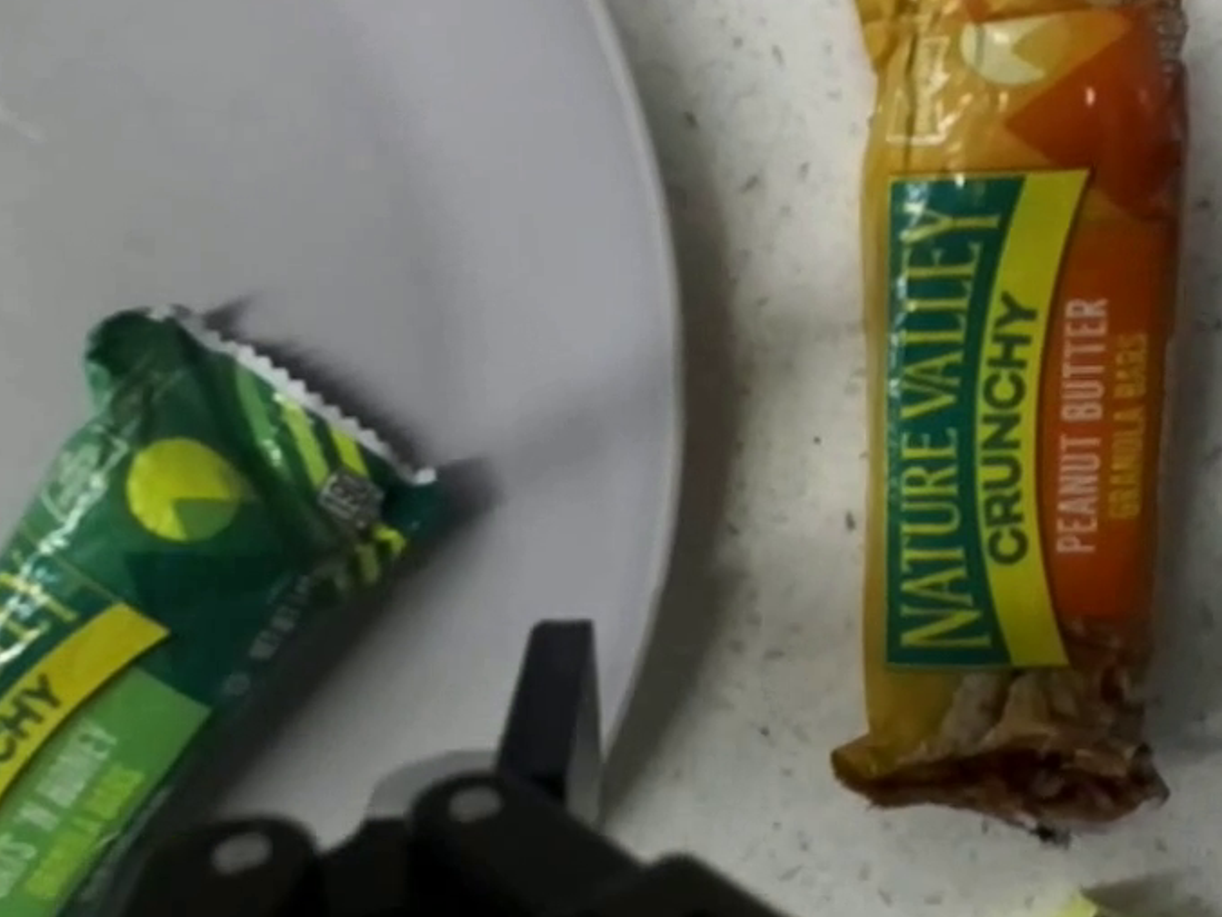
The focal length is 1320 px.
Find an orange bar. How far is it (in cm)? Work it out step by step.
Position in the image: (1024, 389)
Edges: (868, 362), (1167, 384)
Apparent size = sqrt((1167 - 868)**2 + (384 - 362)**2) = 300 px
Physical size ~ 3.9 cm
Distance from the camera = focal length * physical size / apparent size = 1320 * 3.9 / 300 = 17.2 cm
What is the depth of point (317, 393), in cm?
19.5
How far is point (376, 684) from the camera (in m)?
0.21
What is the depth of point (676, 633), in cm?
20.9
